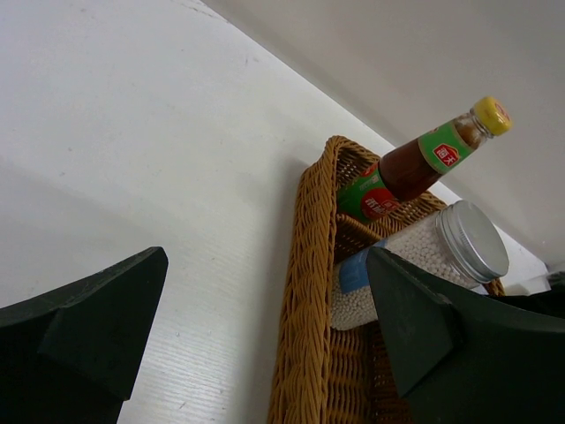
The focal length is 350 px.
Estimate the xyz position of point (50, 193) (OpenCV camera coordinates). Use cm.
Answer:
(-16.0, -1.7, 24.2)

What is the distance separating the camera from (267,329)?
0.29m

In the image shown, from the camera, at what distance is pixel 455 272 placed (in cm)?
22.7

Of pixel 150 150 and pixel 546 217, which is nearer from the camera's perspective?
pixel 150 150

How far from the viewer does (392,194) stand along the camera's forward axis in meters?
0.33

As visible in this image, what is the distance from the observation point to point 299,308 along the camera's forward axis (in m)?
0.28

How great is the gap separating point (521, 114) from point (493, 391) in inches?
25.09

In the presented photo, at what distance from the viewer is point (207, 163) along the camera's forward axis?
33.8 cm

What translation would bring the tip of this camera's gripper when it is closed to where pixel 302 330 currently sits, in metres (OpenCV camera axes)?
(0.025, 0.069, 0.110)

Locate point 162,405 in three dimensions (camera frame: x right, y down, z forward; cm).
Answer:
(-7.2, 12.0, 21.7)

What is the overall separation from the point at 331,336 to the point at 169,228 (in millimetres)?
173

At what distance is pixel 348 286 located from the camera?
28.6 centimetres

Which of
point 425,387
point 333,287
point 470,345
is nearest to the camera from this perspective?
point 470,345

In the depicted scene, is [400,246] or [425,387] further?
[400,246]

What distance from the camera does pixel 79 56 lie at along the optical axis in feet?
1.03

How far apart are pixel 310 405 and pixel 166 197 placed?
0.638 feet

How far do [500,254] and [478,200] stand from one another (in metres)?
0.55

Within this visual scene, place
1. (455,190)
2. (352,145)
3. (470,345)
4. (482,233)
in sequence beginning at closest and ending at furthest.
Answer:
(470,345) < (482,233) < (352,145) < (455,190)

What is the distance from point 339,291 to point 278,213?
109mm

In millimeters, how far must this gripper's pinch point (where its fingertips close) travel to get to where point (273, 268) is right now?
176

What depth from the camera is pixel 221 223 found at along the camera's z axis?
1.027 feet

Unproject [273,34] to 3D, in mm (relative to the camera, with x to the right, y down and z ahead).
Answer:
(-4, -283, 529)

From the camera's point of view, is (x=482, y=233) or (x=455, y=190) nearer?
(x=482, y=233)

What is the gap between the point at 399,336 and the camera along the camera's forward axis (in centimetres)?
11.1

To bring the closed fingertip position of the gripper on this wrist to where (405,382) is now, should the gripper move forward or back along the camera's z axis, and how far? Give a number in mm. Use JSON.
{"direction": "back", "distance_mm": 43}

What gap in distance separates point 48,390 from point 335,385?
10.13 inches

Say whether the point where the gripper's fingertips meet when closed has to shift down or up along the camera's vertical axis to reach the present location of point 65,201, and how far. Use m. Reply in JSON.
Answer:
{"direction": "up", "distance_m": 0.027}
